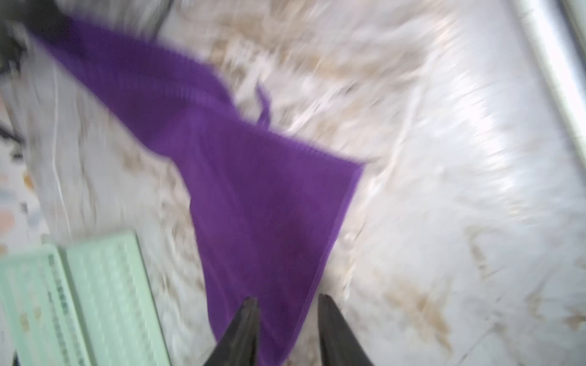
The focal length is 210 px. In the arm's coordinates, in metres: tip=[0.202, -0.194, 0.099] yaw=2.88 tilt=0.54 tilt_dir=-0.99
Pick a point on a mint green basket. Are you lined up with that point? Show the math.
Mint green basket: at (79, 301)
Spot straight below the gripper: (332, 239)
Offset right in the image ≈ -0.256 m
Offset up in the image ≈ -0.077 m
Image right, in the arm's axes = (cos(yaw), sin(yaw)) = (cos(2.88), sin(2.88)) = (-0.966, 0.259)
Image up, in the arm's axes = (-sin(yaw), cos(yaw)) = (-0.259, -0.966)
Move = offset right × image right + offset up × image up = -0.256 × (-0.966, 0.259) + (-0.077) × (-0.259, -0.966) = (0.267, 0.008) m
New position = tip + move = (0.202, -0.194) + (0.267, 0.008) = (0.469, -0.186) m
Length of the move = √(0.267² + 0.008²) = 0.267 m
Lined up (within 0.02 m)? 0.267 ≥ 0.02, so no
